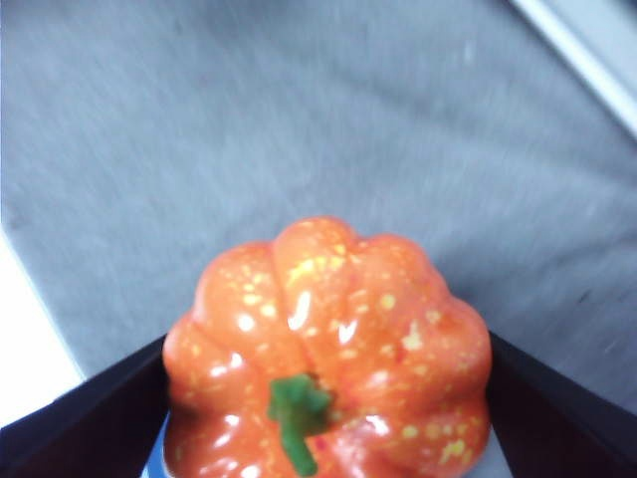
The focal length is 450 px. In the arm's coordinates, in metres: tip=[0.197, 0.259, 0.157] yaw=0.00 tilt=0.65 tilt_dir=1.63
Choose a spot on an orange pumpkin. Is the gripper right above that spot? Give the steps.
Orange pumpkin: pixel (325, 356)
Spot straight below the gripper: (330, 345)
Error right in the picture ≈ 0.000 m
Error up in the picture ≈ -0.004 m
Picture right, in the arm's axes = (cos(yaw), sin(yaw)) = (cos(0.00), sin(0.00)) = (1.000, 0.000)
Picture up, in the arm's axes = (-sin(yaw), cos(yaw)) = (0.000, 1.000)
Move = error right · picture right + error up · picture up = 0.000 · (1.000, 0.000) + (-0.004) · (0.000, 1.000) = (0.000, -0.004) m
Target = tip + move = (0.197, 0.259) + (0.000, -0.004) = (0.197, 0.255) m
Length of the move = √(0.000² + (-0.004)²) = 0.004 m
Lined up (within 0.02 m)? 0.004 < 0.02, so yes
